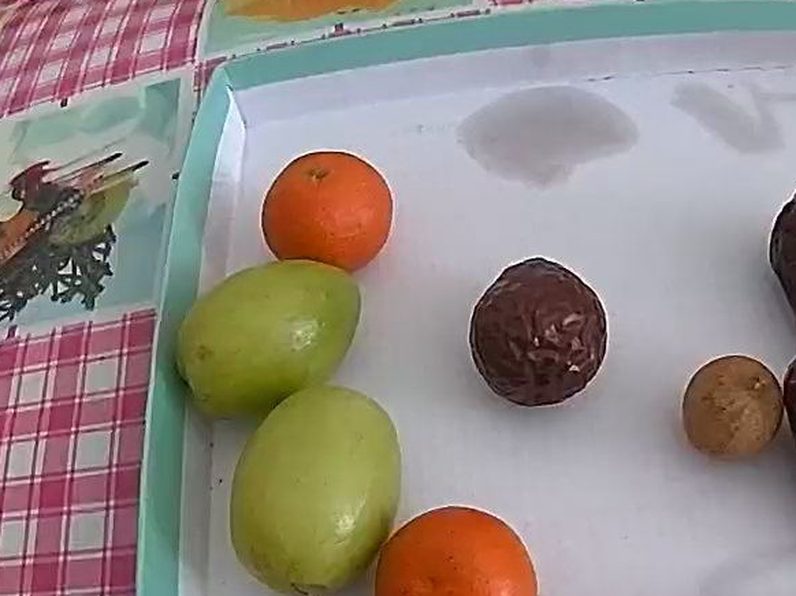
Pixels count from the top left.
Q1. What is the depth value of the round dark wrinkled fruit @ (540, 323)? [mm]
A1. Approx. 201mm

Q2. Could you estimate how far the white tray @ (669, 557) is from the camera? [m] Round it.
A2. Approx. 0.20m

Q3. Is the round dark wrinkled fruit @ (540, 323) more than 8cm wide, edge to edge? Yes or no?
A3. No

